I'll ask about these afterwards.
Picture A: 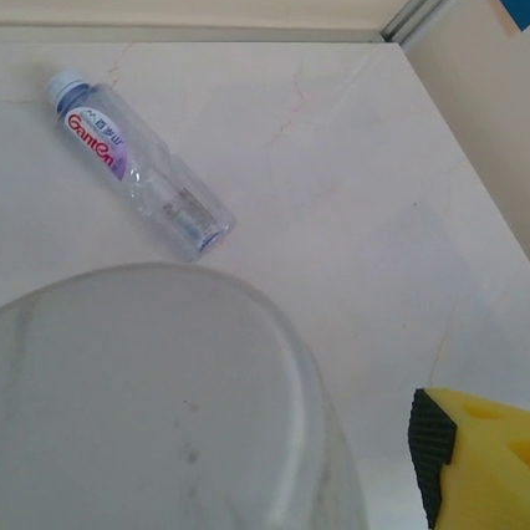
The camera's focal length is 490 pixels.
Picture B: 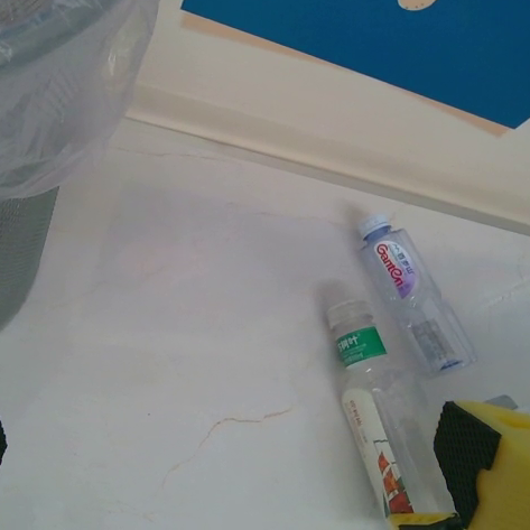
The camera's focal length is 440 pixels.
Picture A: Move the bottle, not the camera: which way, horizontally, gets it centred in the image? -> right
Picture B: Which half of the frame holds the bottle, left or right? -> right
